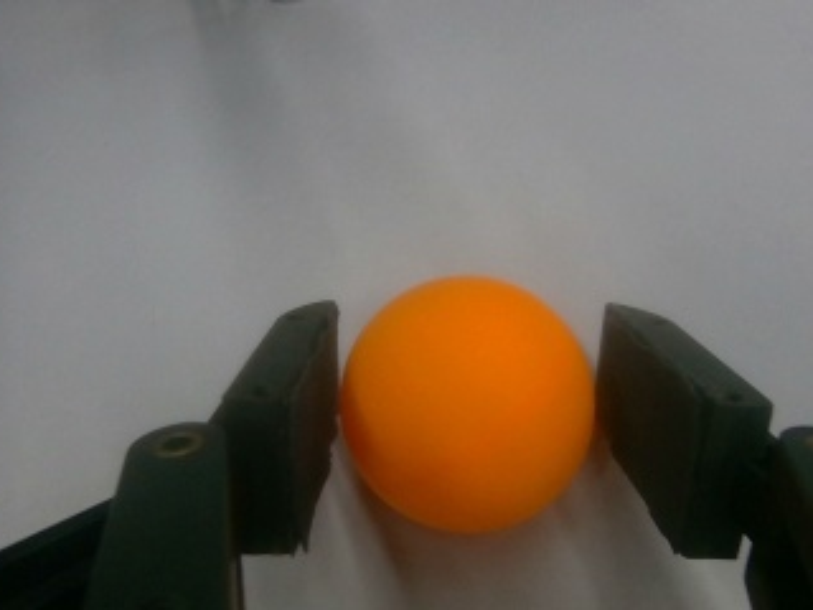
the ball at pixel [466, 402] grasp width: 1.4 in.
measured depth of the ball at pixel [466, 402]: 3.0 in.
